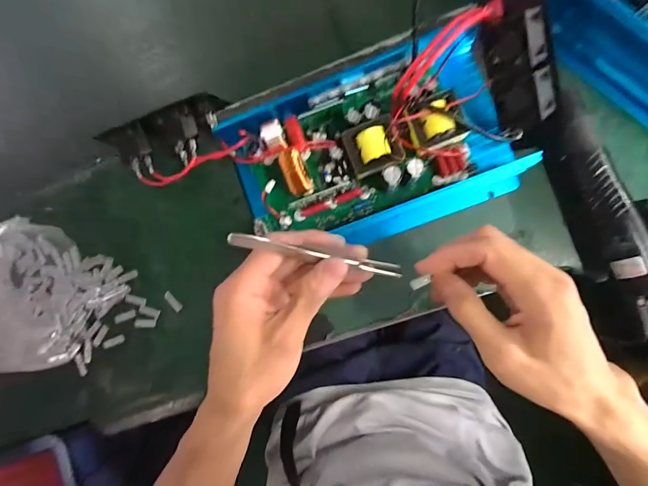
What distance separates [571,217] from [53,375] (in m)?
0.70

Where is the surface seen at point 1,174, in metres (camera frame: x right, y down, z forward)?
(-1.016, -0.214, 1.063)

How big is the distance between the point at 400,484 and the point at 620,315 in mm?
264

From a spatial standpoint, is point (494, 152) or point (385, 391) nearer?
point (494, 152)

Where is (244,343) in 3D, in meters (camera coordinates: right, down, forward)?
(-0.050, 0.063, 0.205)

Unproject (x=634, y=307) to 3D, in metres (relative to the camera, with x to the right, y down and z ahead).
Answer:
(0.282, 0.059, 0.298)

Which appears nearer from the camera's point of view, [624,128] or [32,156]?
[624,128]

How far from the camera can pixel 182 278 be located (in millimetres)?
390

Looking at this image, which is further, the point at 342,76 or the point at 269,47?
the point at 269,47

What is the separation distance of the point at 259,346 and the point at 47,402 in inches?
20.03

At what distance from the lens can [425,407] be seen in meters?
0.40

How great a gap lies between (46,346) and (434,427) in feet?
1.52

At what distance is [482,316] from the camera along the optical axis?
20.5cm

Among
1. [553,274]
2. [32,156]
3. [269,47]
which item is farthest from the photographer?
[32,156]

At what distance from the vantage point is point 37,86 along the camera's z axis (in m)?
1.25

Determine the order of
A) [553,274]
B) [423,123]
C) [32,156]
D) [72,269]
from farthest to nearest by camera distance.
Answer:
[32,156] → [72,269] → [423,123] → [553,274]

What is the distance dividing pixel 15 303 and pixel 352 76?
18.17 inches

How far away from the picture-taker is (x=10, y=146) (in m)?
1.13

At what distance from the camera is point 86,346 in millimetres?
381

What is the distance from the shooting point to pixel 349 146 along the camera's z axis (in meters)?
0.32

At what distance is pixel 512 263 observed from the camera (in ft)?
0.63

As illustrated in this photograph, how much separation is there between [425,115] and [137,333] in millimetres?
383

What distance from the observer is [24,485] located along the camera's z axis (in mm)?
542
